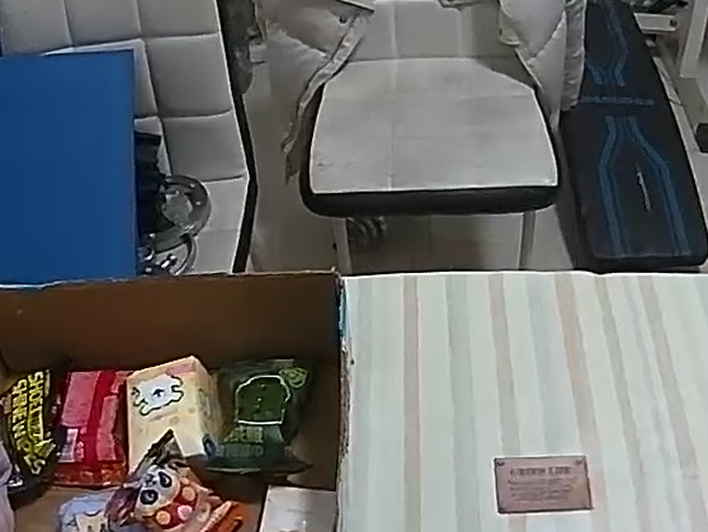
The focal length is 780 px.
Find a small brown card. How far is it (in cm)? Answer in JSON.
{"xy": [543, 484], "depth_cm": 58.5}
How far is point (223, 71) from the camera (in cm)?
113.4
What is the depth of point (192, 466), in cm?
55.3
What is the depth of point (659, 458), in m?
0.595
